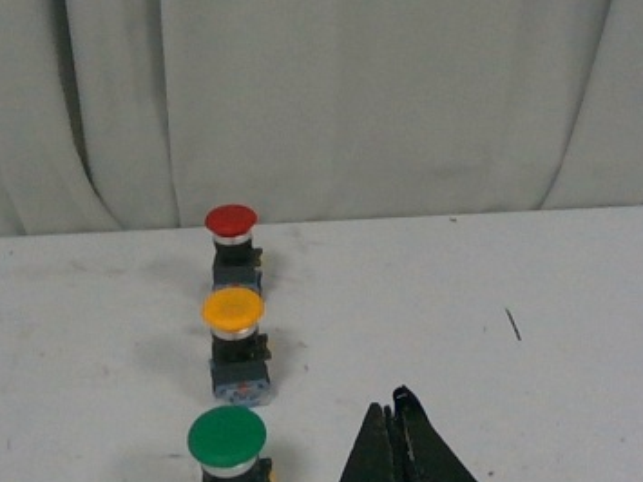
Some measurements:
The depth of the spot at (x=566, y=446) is 43.5 centimetres.
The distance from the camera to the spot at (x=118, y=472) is 42.3 centimetres.
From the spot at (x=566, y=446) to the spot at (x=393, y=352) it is 13.1 centimetres.
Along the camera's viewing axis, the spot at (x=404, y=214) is 66.7 centimetres out.
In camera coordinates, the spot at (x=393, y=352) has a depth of 51.2 centimetres.
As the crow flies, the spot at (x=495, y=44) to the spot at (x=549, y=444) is 30.5 centimetres.
